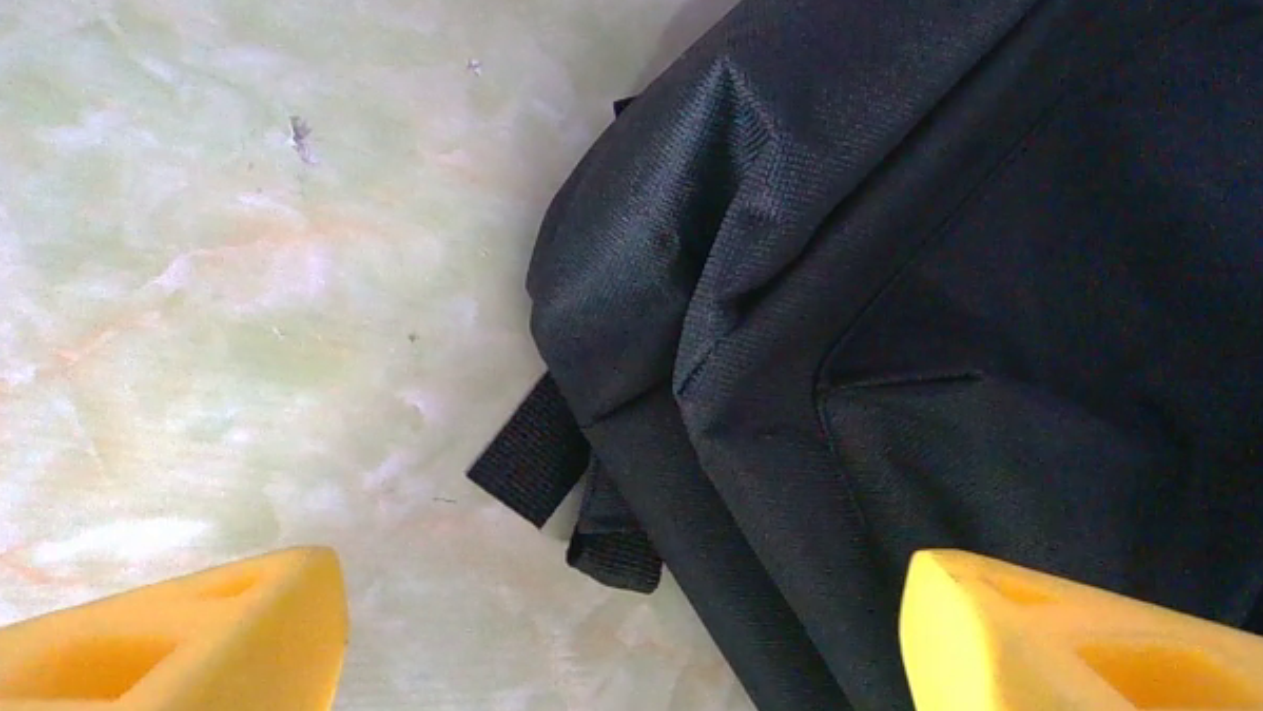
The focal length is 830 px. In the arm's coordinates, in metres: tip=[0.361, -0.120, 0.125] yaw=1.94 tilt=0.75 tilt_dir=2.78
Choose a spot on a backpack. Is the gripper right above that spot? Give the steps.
Backpack: at (1004, 292)
Where the gripper would land: (373, 417)
Gap right in the image ~ 0.149 m
Gap up in the image ~ 0.029 m
Image right, in the arm's axes = (cos(yaw), sin(yaw)) = (cos(1.94), sin(1.94)) = (-0.361, 0.933)
Image up, in the arm's axes = (-sin(yaw), cos(yaw)) = (-0.933, -0.361)
Move = gap right * image right + gap up * image up = 0.149 * (-0.361, 0.933) + 0.029 * (-0.933, -0.361) = (-0.081, 0.129) m
Target = tip + move = (0.361, -0.120) + (-0.081, 0.129) = (0.280, 0.009) m
Length of the move = sqrt((-0.081)**2 + 0.129**2) = 0.152 m
Lined up (within 0.02 m)? 0.152 >= 0.02, so no
